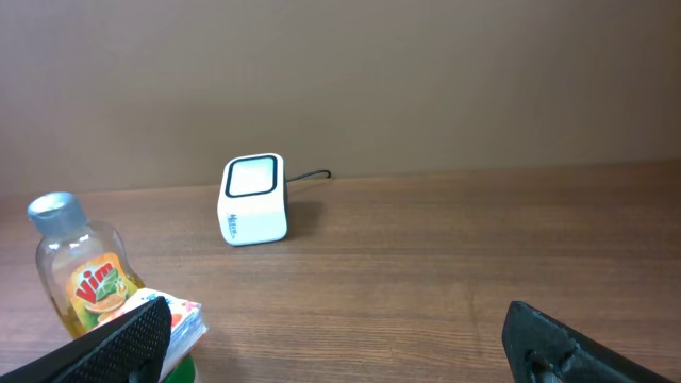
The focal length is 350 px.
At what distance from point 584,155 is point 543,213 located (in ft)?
0.653

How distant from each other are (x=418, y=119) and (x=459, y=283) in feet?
1.001

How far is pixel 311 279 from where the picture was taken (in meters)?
0.393

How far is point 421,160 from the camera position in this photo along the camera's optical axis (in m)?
0.609

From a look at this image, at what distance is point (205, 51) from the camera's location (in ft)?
1.855

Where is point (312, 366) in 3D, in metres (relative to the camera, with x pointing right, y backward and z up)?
(-0.021, -0.291, -0.149)

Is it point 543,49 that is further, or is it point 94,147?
point 94,147

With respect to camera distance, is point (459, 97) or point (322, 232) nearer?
point (322, 232)

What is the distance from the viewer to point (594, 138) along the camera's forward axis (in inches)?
21.87

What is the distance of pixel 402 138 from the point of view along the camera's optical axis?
0.595 m

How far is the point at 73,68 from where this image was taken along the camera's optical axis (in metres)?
0.609

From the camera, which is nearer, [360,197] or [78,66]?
[360,197]

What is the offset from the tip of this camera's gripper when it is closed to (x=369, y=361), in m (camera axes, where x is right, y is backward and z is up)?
(0.028, -0.195, -0.109)

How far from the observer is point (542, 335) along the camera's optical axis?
77 mm

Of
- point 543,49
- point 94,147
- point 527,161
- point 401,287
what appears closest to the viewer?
point 401,287

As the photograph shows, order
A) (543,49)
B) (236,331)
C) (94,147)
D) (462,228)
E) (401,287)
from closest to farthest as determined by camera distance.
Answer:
(236,331) < (401,287) < (462,228) < (543,49) < (94,147)

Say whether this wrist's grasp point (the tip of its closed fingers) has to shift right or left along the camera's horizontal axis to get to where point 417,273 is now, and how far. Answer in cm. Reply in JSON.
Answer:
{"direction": "right", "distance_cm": 8.9}

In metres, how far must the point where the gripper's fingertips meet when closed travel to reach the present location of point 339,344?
0.237

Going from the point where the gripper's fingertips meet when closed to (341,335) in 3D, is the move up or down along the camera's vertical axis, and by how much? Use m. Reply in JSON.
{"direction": "down", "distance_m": 0.099}

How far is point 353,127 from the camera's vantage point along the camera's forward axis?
0.595 m

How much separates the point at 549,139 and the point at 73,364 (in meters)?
0.652

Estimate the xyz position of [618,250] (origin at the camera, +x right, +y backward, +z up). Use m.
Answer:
(0.309, -0.375, -0.066)

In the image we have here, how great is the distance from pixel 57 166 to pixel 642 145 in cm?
108.3

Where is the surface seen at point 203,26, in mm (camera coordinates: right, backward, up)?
(-213, -547, 263)

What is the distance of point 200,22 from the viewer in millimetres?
546

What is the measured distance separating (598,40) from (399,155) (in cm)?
32.9

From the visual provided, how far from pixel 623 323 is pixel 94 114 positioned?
82.8cm
